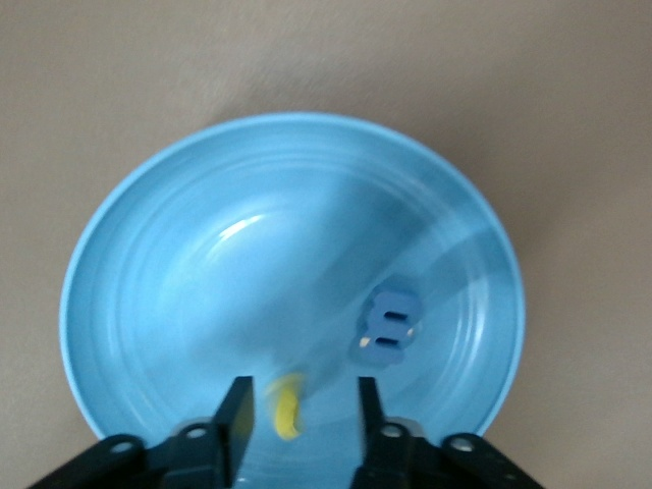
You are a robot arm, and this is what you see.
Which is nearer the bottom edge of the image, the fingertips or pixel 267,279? the fingertips
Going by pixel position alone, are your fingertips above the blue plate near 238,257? no
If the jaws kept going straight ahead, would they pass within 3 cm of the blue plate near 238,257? no
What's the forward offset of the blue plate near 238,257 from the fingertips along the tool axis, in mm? 19 mm
